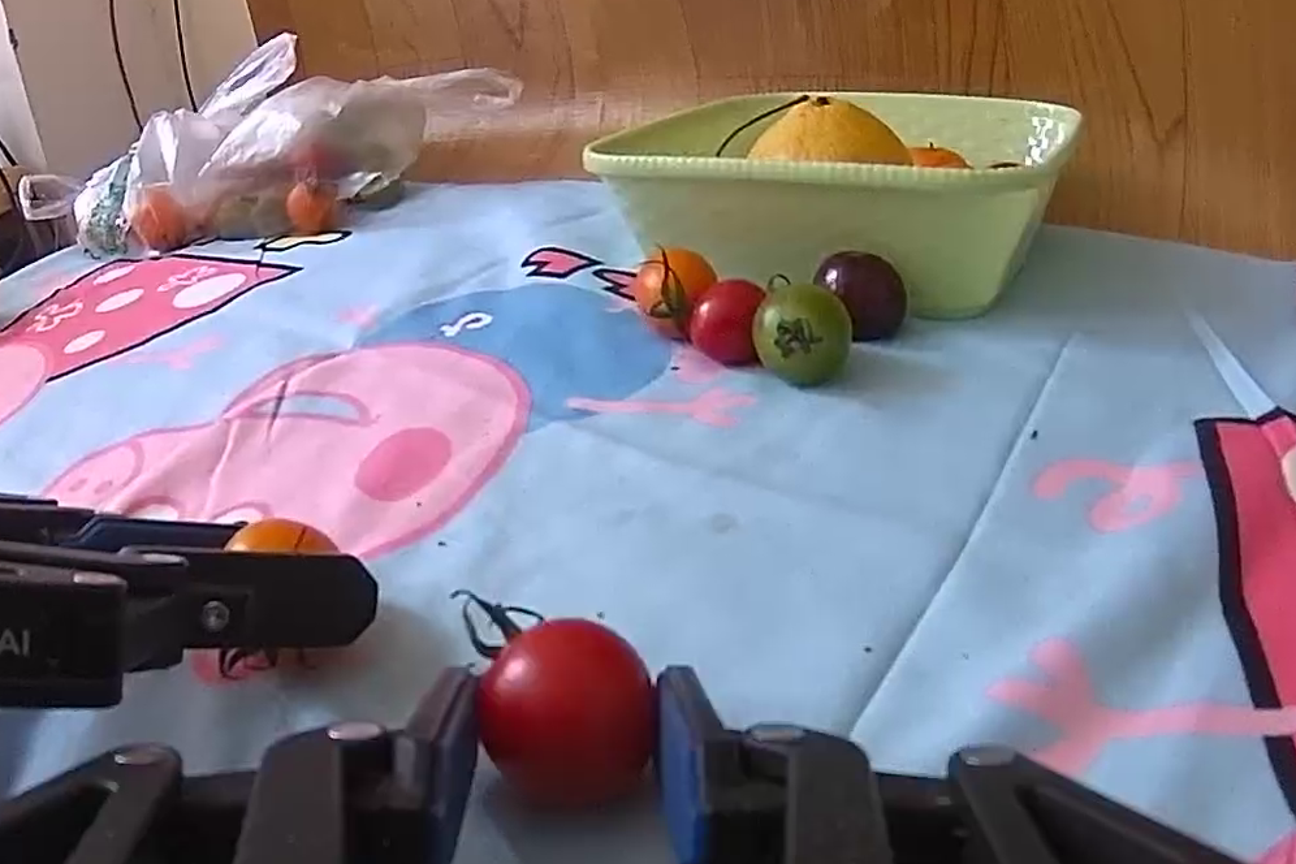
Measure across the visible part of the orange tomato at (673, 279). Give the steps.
Real span ≈ 2.6 cm
Edges: (649, 319), (691, 250)
Span in the image = √((691 − 649)² + (319 − 250)²) = 81 px
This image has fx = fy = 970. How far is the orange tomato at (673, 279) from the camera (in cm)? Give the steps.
Depth = focal length × real span / span in the image = 970 × 2.6 / 81 = 31.1 cm
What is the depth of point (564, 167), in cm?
53.6
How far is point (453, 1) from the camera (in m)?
0.564
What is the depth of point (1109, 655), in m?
0.150
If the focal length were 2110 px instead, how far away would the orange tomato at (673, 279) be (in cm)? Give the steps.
Depth = focal length × real span / span in the image = 2110 × 2.6 / 81 = 67.7 cm
